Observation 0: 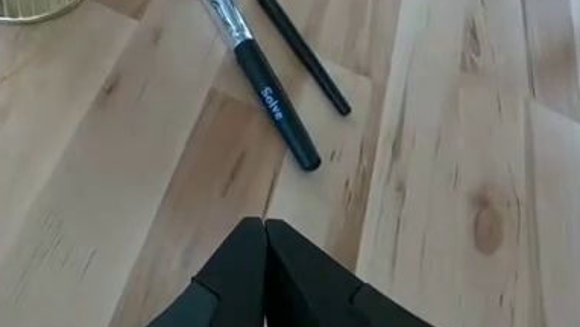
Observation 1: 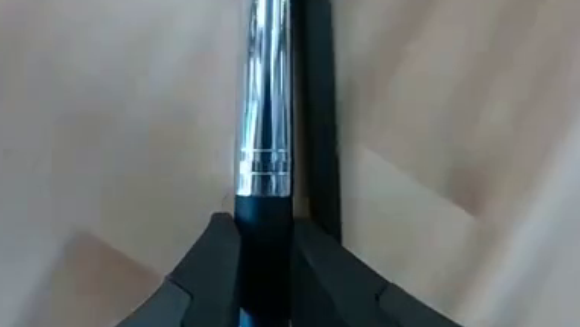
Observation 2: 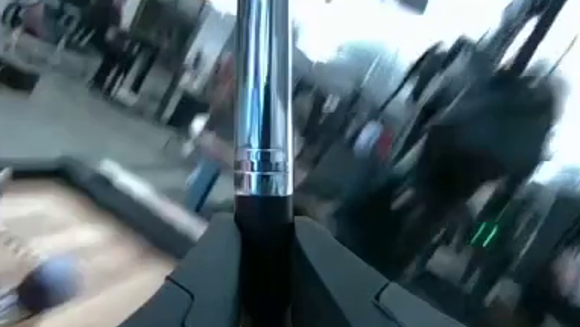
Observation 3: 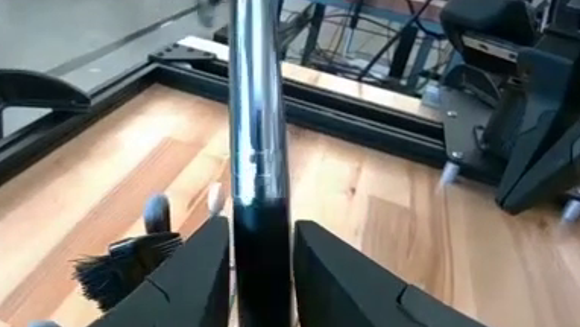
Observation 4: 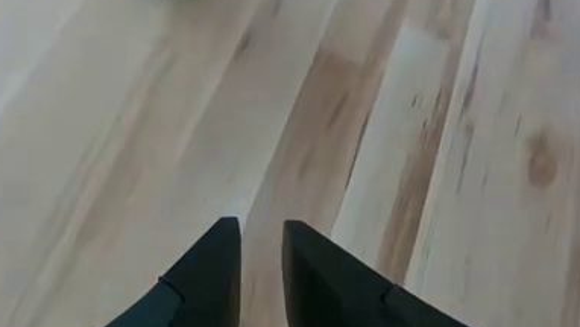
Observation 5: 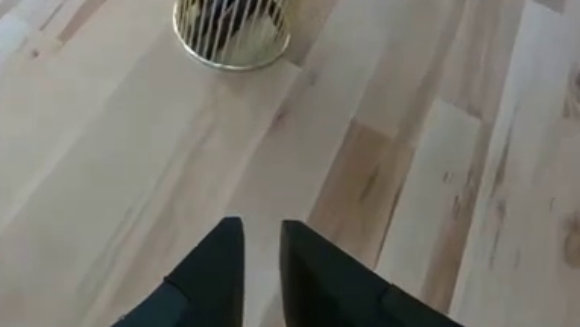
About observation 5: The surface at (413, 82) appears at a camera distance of 0.346 meters.
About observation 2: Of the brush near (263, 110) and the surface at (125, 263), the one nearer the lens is the brush near (263, 110).
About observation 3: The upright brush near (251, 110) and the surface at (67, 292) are 0.205 meters apart.
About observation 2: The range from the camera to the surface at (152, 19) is 4.209 meters.
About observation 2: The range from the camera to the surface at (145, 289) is 0.535 meters.
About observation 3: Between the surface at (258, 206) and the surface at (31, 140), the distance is 0.303 meters.
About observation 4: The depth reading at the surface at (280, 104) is 0.280 meters.
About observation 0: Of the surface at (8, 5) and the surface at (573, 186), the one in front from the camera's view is the surface at (8, 5).
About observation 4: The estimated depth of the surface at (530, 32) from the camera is 0.361 meters.
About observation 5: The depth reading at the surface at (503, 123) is 0.349 meters.
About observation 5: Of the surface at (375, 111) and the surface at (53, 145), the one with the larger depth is the surface at (375, 111).
